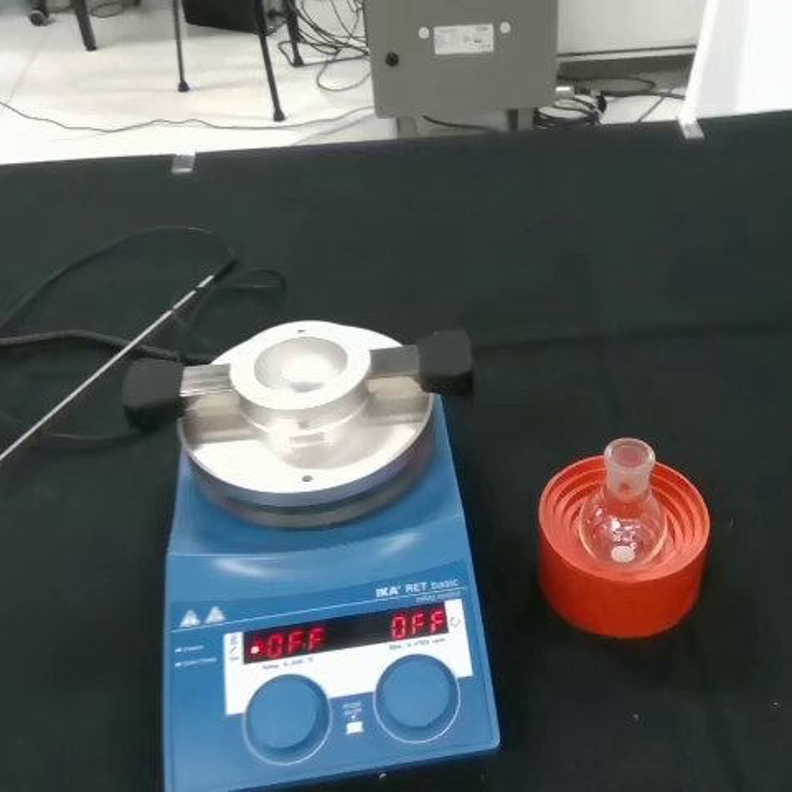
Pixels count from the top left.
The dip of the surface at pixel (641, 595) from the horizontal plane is 89 degrees.
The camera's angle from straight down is 49 degrees.
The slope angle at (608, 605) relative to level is 89 degrees.
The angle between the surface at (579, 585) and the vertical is 2 degrees.
